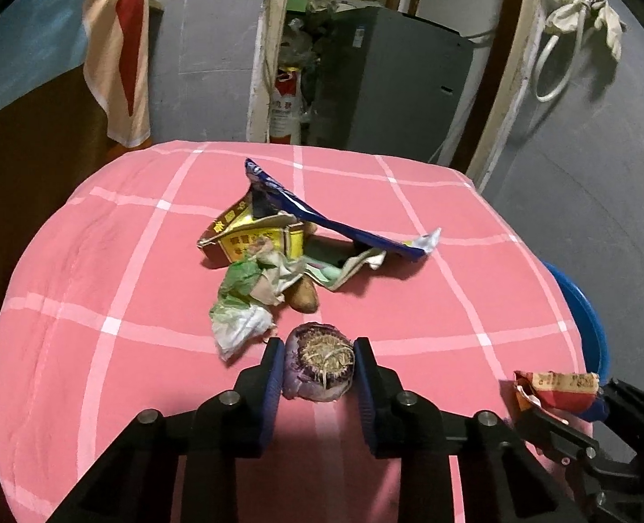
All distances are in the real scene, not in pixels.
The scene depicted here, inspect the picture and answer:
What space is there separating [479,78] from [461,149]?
396 millimetres

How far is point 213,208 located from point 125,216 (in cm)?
6.7

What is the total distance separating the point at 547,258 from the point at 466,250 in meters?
0.73

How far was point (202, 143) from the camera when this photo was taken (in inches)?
10.82

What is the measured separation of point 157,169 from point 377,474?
0.882 feet

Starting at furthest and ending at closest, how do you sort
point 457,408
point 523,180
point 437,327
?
point 523,180, point 437,327, point 457,408

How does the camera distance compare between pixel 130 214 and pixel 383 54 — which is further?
pixel 383 54

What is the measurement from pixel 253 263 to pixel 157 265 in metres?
0.07

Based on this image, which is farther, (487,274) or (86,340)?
(487,274)

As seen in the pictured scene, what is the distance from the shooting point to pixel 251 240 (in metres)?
0.14

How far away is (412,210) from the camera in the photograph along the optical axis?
25.6 centimetres

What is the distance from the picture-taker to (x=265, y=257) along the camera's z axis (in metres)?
0.12

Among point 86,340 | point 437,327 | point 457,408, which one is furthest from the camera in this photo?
point 437,327

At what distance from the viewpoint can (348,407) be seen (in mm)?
106

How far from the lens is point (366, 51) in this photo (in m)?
0.75

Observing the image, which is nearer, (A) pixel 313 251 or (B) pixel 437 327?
(B) pixel 437 327

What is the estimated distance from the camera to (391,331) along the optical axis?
143 mm

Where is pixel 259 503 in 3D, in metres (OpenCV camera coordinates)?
(-0.023, 0.091, 0.071)

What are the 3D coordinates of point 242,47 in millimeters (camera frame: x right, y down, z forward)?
(-158, -443, 418)

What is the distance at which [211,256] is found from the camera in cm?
14.8

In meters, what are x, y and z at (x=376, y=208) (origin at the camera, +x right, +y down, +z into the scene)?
(0.049, -0.048, 0.245)

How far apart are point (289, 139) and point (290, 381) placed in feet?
5.08

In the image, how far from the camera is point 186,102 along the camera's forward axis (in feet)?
1.53
